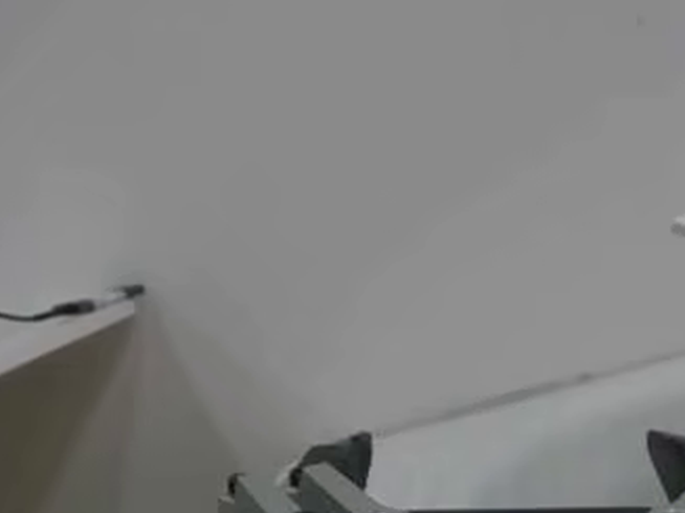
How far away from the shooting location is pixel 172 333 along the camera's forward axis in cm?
75.0

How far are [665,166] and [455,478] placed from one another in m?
0.346

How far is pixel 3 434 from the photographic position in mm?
812

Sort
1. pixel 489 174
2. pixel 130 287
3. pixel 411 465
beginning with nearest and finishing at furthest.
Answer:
pixel 411 465, pixel 489 174, pixel 130 287

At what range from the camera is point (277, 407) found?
741 mm

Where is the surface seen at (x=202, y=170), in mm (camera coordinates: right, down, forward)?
(-131, -83, 710)

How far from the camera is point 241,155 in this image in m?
0.698

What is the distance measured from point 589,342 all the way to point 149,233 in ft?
1.485

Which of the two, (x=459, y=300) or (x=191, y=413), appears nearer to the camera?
(x=459, y=300)

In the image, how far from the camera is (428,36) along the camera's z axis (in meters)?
0.638

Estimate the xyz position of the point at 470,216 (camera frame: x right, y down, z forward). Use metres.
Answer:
(0.125, -0.039, 0.660)

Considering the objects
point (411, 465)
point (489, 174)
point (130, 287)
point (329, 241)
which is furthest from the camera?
point (130, 287)

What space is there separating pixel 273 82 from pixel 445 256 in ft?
0.757

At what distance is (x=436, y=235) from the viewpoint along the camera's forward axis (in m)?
0.670

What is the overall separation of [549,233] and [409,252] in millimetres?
139

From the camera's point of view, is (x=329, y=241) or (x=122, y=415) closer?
(x=329, y=241)

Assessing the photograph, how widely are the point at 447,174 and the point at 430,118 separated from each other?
0.055 metres

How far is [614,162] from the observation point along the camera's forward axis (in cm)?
62.0

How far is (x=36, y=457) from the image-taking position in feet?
2.657

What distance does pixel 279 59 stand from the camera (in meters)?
0.673

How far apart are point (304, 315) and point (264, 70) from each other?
0.785ft

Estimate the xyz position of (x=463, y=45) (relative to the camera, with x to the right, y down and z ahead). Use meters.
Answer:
(0.113, -0.195, 0.633)
